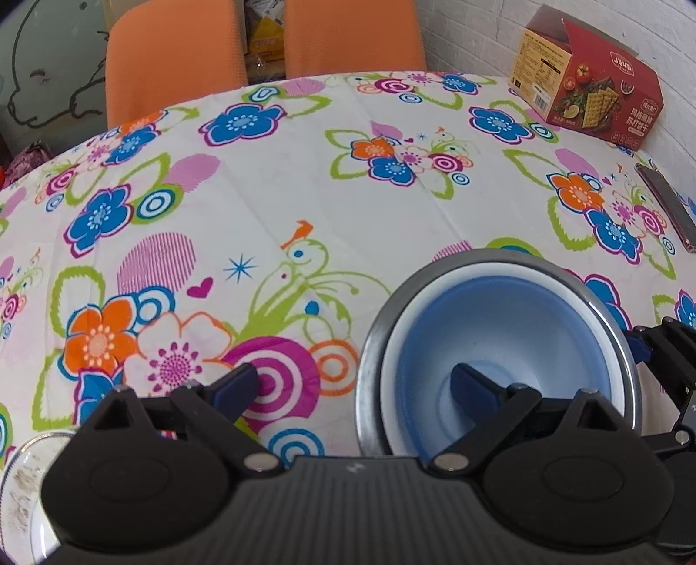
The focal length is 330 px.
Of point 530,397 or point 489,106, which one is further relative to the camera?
point 489,106

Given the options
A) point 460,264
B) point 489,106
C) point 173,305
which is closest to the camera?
point 460,264

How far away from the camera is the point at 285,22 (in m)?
0.567

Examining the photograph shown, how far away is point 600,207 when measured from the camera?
25.3 cm

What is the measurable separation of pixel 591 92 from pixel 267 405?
1.611 ft

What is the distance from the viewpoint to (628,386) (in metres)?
0.110

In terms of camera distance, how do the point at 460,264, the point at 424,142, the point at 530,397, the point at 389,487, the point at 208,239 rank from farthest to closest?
the point at 424,142, the point at 208,239, the point at 460,264, the point at 530,397, the point at 389,487

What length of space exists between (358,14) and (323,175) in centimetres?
69.5

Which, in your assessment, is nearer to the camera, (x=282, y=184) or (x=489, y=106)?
(x=282, y=184)

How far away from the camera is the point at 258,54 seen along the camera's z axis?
0.824 metres

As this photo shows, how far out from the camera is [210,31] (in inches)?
19.20

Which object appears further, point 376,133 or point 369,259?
point 376,133

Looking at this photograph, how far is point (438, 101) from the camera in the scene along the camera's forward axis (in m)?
0.328

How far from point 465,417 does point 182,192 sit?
251mm

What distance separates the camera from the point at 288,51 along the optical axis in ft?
1.991

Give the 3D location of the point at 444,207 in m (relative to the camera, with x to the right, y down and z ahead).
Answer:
(0.062, -0.060, 0.227)

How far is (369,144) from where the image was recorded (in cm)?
26.3

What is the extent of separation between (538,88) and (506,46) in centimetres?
41.1

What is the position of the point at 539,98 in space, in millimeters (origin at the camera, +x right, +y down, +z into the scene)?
(245, -260, 334)

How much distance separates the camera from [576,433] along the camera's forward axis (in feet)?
0.200

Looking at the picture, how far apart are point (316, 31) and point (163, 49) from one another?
1.205 ft

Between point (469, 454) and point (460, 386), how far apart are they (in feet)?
0.238

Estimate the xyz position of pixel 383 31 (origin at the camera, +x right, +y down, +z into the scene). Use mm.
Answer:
(62, -660, 635)
